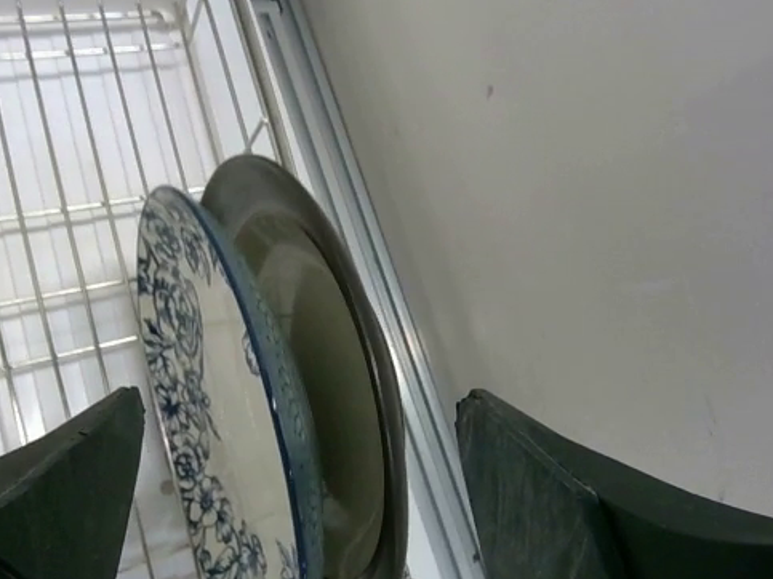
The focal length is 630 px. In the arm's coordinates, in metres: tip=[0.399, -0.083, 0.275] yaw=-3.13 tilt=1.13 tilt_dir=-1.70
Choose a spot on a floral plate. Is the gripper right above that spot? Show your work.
Floral plate: at (208, 447)
Going straight down, the gripper lands at: (255, 418)
Gap right in the image ≈ 0.009 m, after correcting for the viewing angle (in raw pixels, the point is left of the landing spot)
Gap up in the image ≈ -0.002 m
Image right, in the arm's axes = (cos(yaw), sin(yaw)) = (cos(-3.13), sin(-3.13)) = (-1.000, -0.012)
Image up, in the arm's axes = (-sin(yaw), cos(yaw)) = (0.012, -1.000)
Move = gap right × image right + gap up × image up = 0.009 × (-1.000, -0.012) + (-0.002) × (0.012, -1.000) = (-0.009, 0.002) m
Target = tip + move = (0.399, -0.083) + (-0.009, 0.002) = (0.390, -0.081) m
Distance to move = √((-0.009)² + 0.002²) = 0.009 m
Lined up (within 0.02 m)? 0.009 < 0.02, so yes
